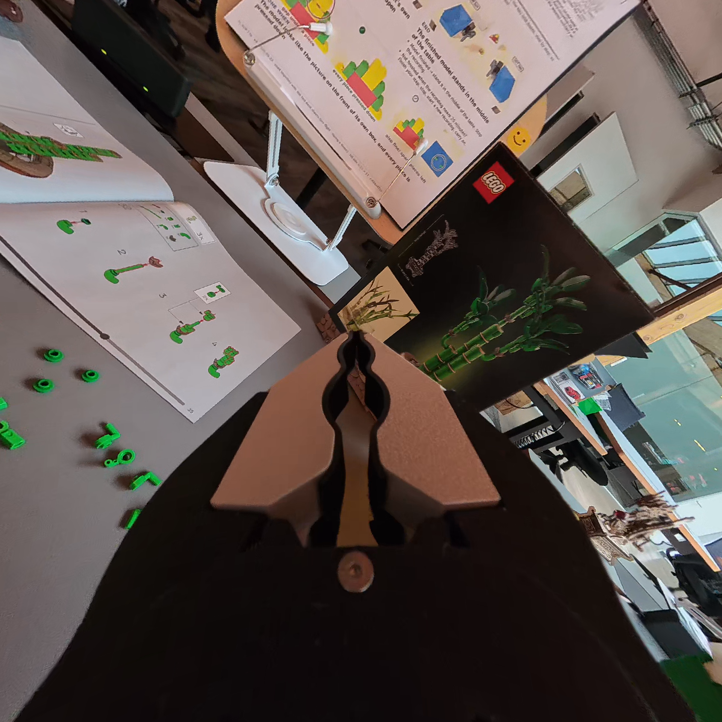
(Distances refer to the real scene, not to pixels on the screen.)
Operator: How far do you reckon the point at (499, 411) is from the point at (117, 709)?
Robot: 343.8 cm
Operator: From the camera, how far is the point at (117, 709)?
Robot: 3.8 cm
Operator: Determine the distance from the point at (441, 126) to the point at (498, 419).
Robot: 296.8 cm
